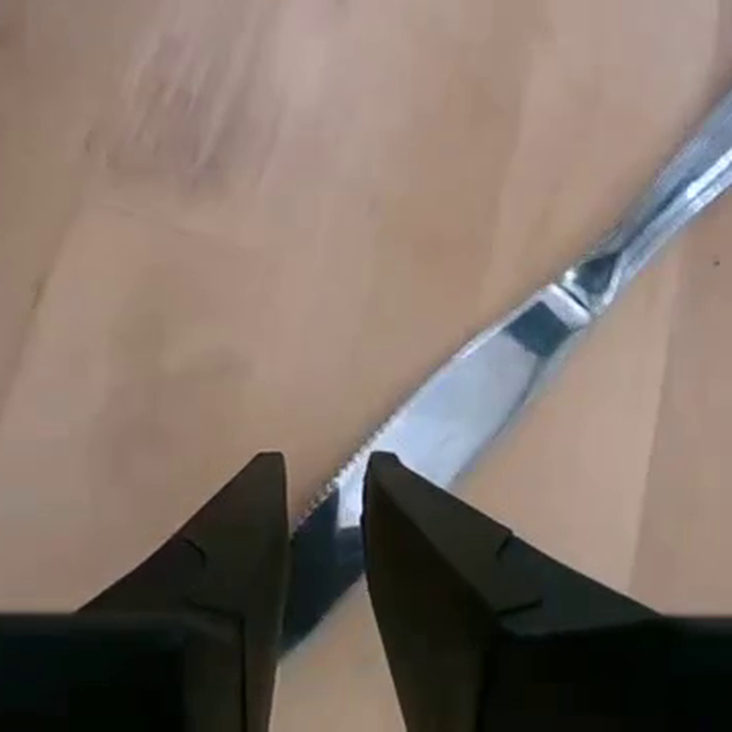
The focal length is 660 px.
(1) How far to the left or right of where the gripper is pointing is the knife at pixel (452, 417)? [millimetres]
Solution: right by 29 millimeters
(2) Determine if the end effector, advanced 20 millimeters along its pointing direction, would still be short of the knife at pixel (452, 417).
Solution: yes
